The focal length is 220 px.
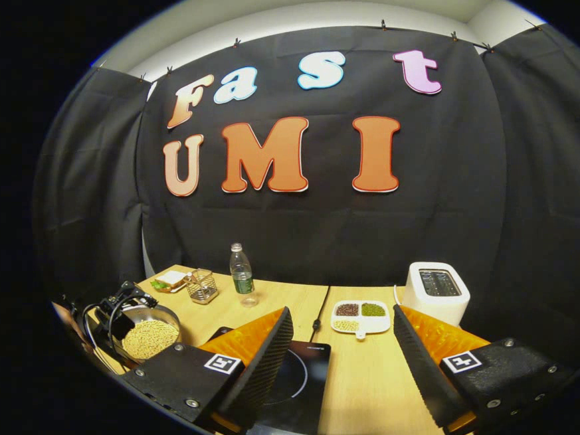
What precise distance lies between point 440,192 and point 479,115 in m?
0.41

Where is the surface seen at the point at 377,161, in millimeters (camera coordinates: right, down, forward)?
(267, -207, 634)

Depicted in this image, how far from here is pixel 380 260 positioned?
26.80 inches

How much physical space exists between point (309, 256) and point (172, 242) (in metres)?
0.76

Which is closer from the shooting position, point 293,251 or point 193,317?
point 193,317

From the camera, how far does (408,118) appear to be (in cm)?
58.0

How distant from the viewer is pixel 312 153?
695 mm

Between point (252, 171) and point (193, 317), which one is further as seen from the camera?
point (252, 171)

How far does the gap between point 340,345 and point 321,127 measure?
713mm

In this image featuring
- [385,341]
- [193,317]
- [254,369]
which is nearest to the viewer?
[254,369]

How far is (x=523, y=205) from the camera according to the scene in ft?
1.35

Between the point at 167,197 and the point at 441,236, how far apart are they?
3.947 ft

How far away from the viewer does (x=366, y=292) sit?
0.62 m

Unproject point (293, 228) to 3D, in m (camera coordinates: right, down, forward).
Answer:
(0.014, 0.040, 0.761)

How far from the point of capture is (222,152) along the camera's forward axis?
2.662 feet

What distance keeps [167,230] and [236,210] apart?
0.50 metres

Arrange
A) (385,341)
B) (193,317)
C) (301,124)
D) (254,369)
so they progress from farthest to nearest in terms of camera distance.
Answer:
(301,124) → (193,317) → (385,341) → (254,369)

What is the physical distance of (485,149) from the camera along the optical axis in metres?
0.51

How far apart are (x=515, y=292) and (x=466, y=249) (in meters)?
0.28

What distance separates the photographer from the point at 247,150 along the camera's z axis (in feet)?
2.51

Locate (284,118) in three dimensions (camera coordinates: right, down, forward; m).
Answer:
(-0.036, -0.393, 0.700)

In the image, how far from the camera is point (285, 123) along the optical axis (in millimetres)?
702
